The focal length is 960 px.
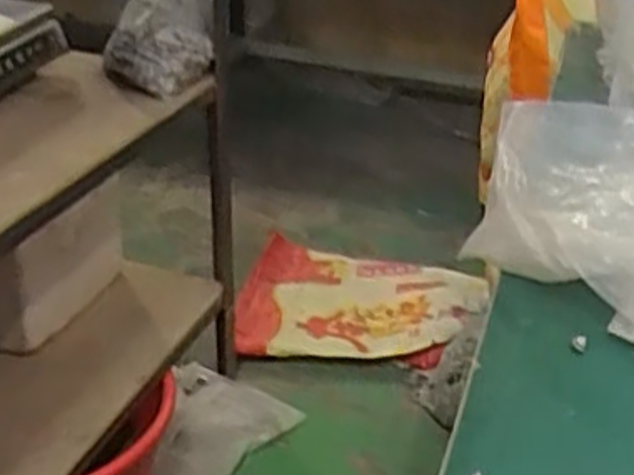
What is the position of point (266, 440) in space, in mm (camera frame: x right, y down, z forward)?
(-86, 348, 1646)

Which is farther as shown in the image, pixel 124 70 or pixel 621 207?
pixel 124 70

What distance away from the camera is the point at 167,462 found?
1598 millimetres

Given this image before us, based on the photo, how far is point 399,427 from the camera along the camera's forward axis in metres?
1.696

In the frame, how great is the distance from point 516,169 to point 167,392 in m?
0.903

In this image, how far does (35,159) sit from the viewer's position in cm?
124.3

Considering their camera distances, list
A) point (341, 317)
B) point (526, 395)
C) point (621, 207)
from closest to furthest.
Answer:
point (526, 395) → point (621, 207) → point (341, 317)

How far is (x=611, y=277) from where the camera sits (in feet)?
2.118

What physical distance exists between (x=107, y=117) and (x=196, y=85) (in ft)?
0.436

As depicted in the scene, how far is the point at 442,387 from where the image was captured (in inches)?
65.13

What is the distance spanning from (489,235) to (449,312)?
3.721ft

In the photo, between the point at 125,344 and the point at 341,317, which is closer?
the point at 125,344

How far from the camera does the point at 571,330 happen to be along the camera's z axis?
639mm

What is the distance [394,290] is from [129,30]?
79.6 centimetres

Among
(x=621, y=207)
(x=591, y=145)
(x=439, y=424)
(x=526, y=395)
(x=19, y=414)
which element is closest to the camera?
(x=526, y=395)

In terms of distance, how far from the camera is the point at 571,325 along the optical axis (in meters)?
0.644

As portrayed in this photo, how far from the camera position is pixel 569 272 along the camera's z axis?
674 millimetres

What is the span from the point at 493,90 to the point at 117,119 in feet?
1.967

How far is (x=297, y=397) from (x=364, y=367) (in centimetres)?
14.0

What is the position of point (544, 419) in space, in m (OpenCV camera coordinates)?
(0.138, 0.110, 0.573)

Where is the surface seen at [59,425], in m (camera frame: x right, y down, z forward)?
(-0.378, 0.277, 1.429)

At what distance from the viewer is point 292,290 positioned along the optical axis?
2.020 metres

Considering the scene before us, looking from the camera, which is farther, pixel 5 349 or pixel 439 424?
pixel 439 424
